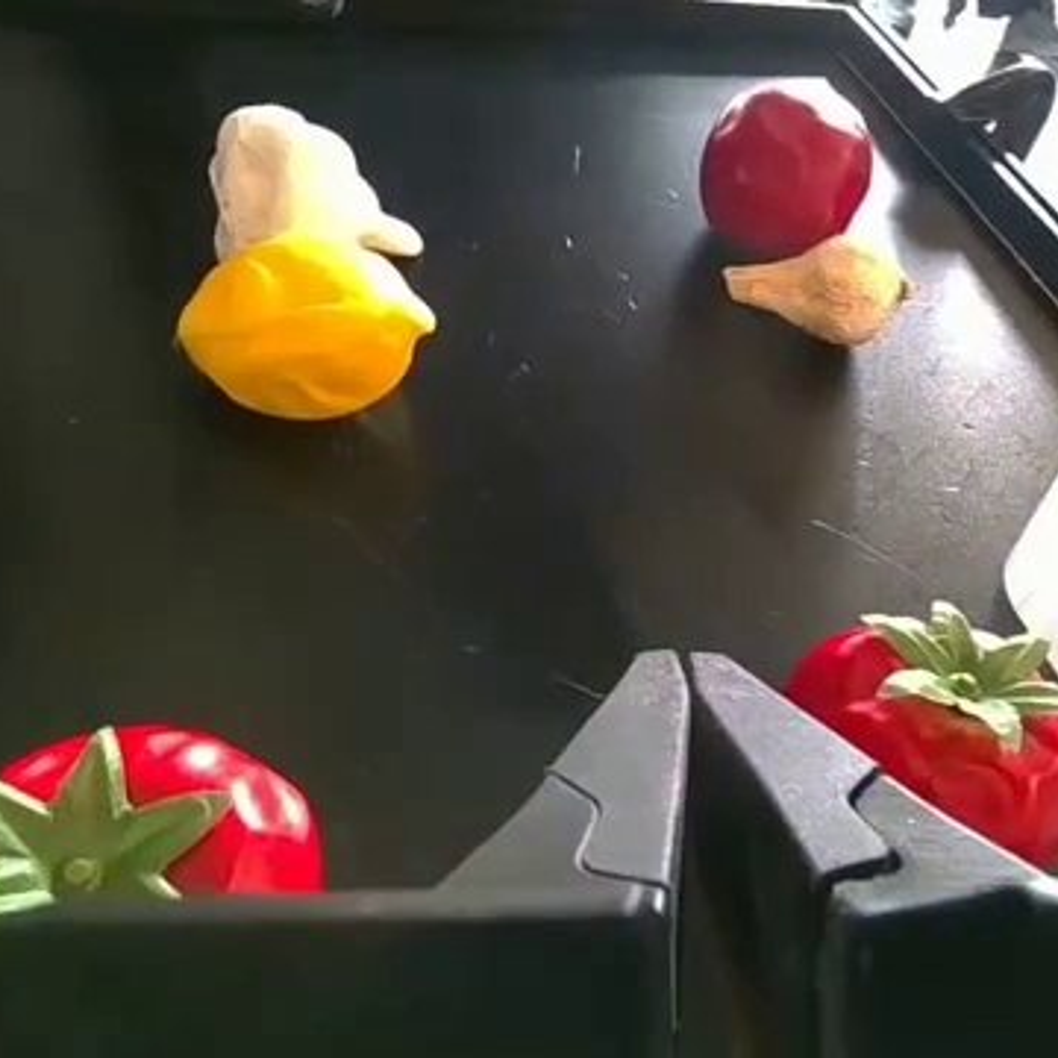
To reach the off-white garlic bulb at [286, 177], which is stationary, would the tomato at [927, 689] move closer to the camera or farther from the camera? farther
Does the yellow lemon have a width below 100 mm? yes
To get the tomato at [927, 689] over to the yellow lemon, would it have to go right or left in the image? left
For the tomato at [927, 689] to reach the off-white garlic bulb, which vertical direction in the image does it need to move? up
